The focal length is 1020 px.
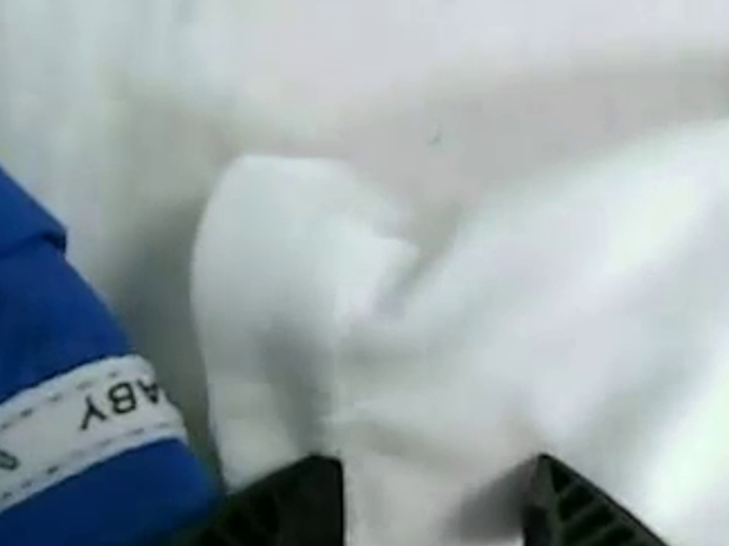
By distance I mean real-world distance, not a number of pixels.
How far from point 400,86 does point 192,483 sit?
54 mm

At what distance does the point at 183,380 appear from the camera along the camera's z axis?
0.433 feet

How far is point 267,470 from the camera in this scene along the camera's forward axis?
0.424 feet

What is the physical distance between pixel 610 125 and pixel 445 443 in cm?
4.5

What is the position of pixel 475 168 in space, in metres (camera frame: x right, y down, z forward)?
(0.014, -0.013, 0.128)

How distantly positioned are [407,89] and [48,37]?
0.04m

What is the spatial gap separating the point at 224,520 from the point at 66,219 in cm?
4.4

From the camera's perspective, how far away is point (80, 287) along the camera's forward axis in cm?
11.7

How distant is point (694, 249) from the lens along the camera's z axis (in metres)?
0.13

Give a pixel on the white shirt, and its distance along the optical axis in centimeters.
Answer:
(682, 326), 13.3 centimeters

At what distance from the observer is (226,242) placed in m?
0.13

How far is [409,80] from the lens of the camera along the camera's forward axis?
0.419 feet

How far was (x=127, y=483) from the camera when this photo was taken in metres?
0.11

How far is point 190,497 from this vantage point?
0.11 metres

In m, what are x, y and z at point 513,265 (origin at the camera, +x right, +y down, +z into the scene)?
(0.019, -0.001, 0.129)
